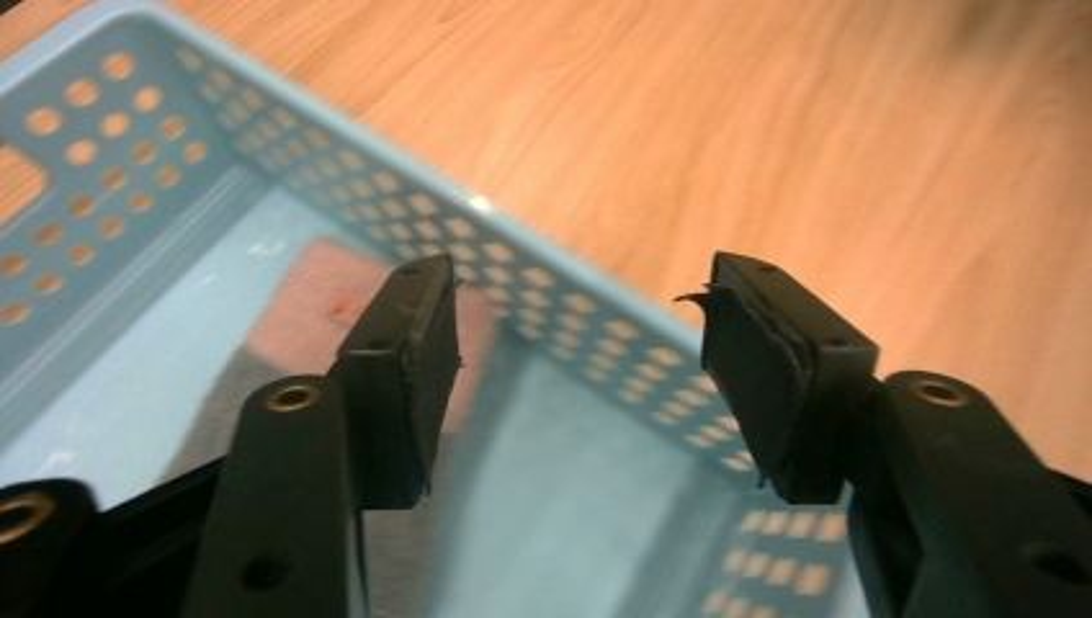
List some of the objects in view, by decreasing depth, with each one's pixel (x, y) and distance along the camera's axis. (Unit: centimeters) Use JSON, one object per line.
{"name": "pink and gray cloth", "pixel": [330, 284], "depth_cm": 24.2}
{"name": "blue plastic basket", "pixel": [601, 472], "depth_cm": 22.0}

